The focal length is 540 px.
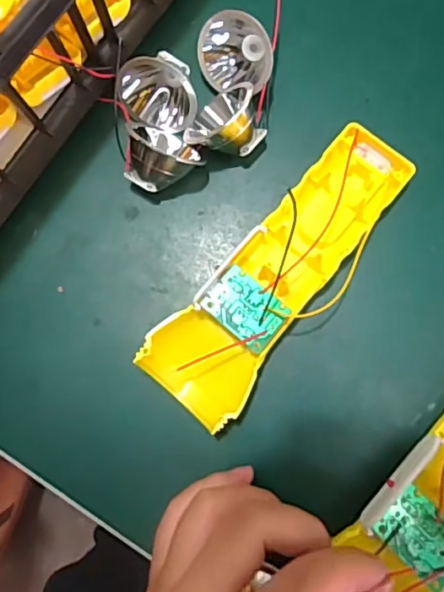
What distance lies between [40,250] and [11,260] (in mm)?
15

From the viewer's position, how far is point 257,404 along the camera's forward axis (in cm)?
27.7

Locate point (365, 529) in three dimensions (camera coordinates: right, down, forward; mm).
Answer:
(60, 95, 243)

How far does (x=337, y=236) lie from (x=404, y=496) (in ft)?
0.397

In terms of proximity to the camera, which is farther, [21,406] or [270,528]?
[21,406]

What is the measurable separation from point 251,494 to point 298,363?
7.2 centimetres

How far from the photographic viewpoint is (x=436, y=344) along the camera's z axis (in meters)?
0.278

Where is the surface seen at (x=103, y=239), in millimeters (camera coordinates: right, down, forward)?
(-63, -32, 289)

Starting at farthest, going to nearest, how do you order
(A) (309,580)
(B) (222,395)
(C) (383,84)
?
(C) (383,84)
(B) (222,395)
(A) (309,580)

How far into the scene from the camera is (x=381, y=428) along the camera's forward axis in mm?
274

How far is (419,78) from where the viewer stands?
0.977ft

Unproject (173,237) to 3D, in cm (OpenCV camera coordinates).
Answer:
(-2.6, -3.3, 28.9)

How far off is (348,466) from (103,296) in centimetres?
14.7

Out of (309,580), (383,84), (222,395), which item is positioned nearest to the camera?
(309,580)

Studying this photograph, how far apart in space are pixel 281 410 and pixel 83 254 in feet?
0.424

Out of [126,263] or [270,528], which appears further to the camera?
[126,263]

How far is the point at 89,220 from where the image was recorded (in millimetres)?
290

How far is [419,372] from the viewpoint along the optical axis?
27.7 centimetres

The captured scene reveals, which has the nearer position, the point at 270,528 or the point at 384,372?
the point at 270,528

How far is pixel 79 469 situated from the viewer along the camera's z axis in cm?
28.1

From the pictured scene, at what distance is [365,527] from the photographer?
0.798ft

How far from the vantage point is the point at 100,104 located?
289 mm

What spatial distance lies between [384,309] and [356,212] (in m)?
0.052
